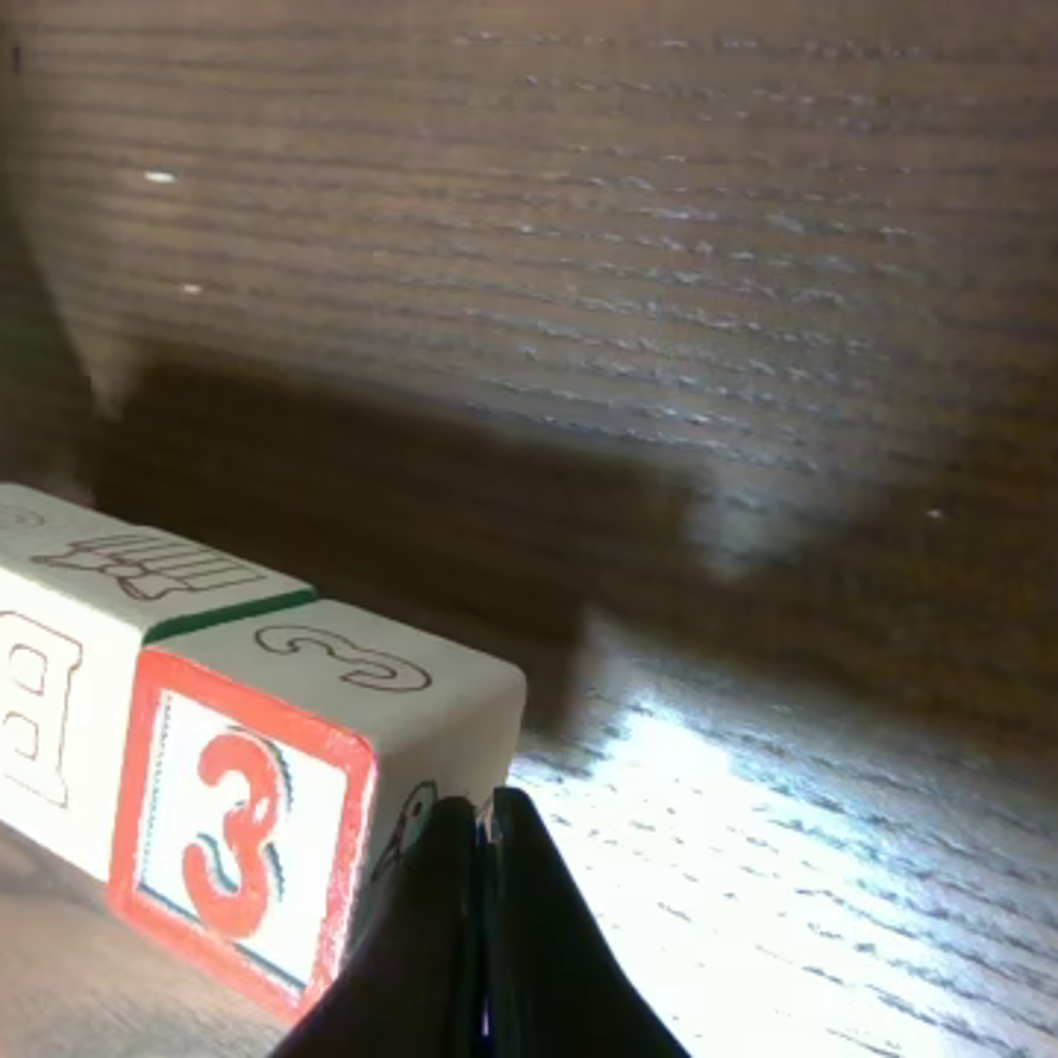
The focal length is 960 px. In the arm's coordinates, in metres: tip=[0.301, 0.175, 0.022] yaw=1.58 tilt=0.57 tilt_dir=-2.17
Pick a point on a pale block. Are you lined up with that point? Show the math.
Pale block: pixel (327, 718)
Where the gripper would land: (578, 768)
Error right in the picture ≈ -0.007 m
Error up in the picture ≈ 0.018 m
Picture right, in the arm's axes = (cos(yaw), sin(yaw)) = (cos(1.58), sin(1.58)) = (-0.009, 1.000)
Picture up, in the arm's axes = (-sin(yaw), cos(yaw)) = (-1.000, -0.009)
Move = error right * picture right + error up * picture up = -0.007 * (-0.009, 1.000) + 0.018 * (-1.000, -0.009) = (-0.018, -0.007) m
New position = tip + move = (0.301, 0.175) + (-0.018, -0.007) = (0.283, 0.168) m
Distance to move = sqrt((-0.018)^2 + (-0.007)^2) = 0.019 m
Lined up (within 0.02 m)? 0.019 < 0.02, so yes
